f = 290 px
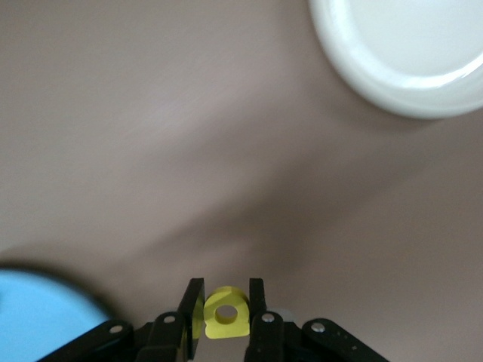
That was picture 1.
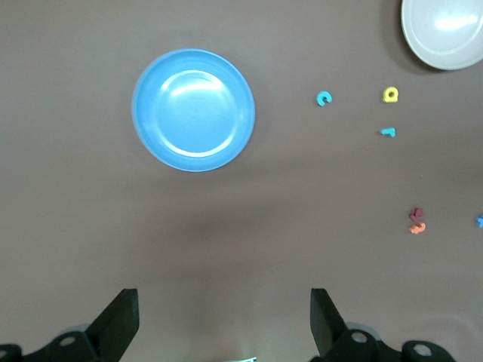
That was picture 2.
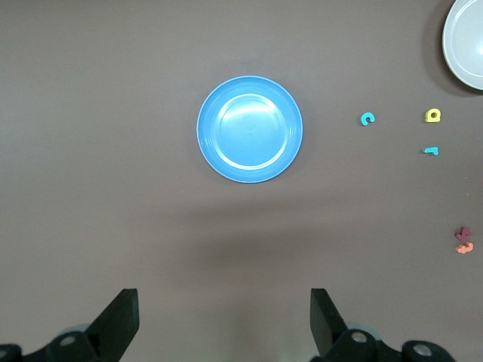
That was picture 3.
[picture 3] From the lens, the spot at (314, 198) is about 0.585 m away.
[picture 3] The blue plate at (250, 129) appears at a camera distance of 0.562 m.
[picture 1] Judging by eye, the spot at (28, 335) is 0.264 m from the camera.
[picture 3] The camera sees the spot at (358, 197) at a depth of 0.583 m.
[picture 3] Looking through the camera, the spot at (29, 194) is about 0.599 m away.
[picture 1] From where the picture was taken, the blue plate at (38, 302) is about 0.257 m away.
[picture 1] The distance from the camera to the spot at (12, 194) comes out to 0.240 m.
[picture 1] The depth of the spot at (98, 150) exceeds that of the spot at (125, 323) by 0.122 m.
